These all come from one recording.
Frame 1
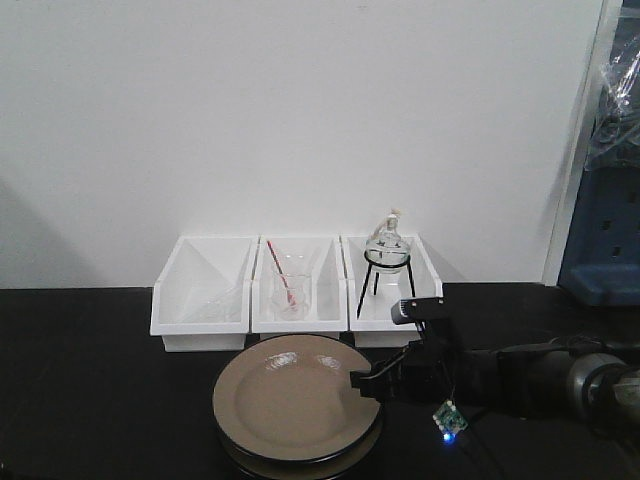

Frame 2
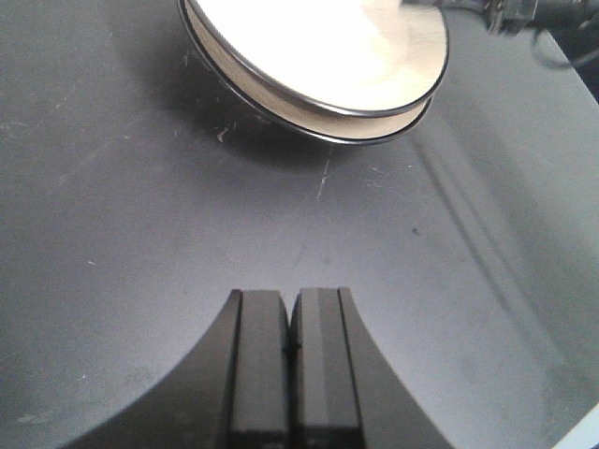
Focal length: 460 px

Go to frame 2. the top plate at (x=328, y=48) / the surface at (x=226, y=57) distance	10 centimeters.
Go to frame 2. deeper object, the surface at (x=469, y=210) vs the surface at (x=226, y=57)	The surface at (x=469, y=210).
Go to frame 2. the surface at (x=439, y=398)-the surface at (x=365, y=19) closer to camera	The surface at (x=439, y=398).
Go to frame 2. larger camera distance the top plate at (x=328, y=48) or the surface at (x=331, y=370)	The top plate at (x=328, y=48).
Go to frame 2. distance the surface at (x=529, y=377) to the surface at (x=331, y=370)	35 centimeters.
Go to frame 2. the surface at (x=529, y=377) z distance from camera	36 centimeters.
